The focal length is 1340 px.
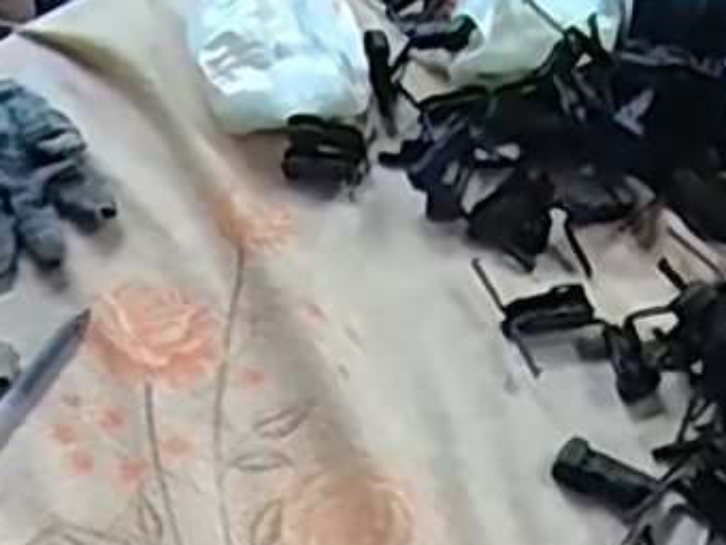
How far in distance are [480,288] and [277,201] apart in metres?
0.138

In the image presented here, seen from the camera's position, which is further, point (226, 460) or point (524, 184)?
point (524, 184)

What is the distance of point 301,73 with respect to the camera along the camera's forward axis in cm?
82.8

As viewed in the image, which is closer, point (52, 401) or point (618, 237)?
point (52, 401)

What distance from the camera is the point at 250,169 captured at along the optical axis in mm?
811

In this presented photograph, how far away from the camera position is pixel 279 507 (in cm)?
64.2

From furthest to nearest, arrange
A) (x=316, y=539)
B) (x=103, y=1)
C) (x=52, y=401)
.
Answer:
1. (x=103, y=1)
2. (x=52, y=401)
3. (x=316, y=539)

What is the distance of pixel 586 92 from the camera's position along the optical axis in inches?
31.65

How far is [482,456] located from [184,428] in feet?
0.493

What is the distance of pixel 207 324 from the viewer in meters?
0.733

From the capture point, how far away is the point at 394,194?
2.619 feet

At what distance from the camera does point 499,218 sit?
30.61 inches

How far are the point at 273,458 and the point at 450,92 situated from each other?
0.303 metres

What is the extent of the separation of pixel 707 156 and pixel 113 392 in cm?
36.9

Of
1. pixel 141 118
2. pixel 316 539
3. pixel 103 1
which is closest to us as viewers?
pixel 316 539

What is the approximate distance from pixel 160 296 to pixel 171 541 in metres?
0.162

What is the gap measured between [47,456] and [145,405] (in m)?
0.057

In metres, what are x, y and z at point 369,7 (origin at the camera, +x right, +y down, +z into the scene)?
(0.005, -0.187, 0.943)

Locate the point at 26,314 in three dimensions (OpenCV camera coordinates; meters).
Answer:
(-0.186, 0.023, 0.733)

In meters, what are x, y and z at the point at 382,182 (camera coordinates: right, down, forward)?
(0.011, -0.054, 0.806)

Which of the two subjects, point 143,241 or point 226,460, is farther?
point 143,241

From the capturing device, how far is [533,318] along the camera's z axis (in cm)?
71.7

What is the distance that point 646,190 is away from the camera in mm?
777
